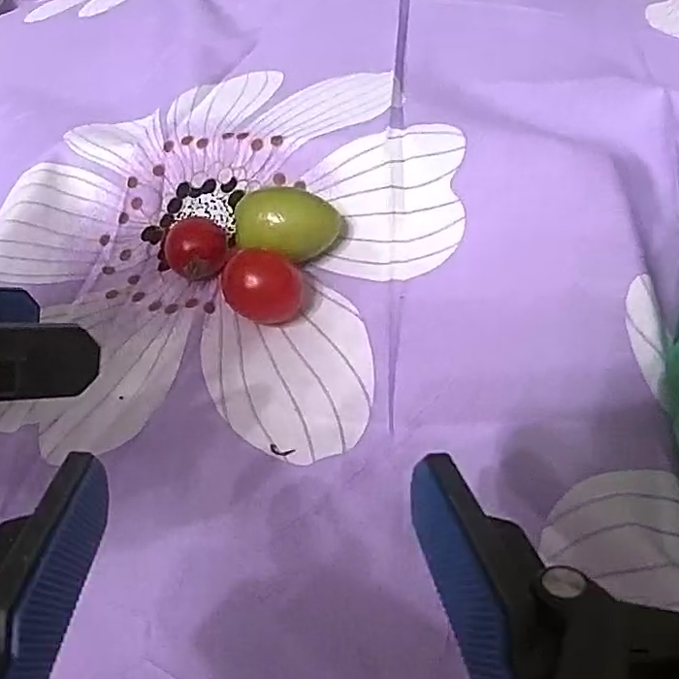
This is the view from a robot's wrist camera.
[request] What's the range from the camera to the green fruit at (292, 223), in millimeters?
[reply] 237 mm
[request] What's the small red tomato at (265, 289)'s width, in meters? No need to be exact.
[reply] 0.03 m
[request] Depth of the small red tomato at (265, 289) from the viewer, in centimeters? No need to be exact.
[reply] 22 cm
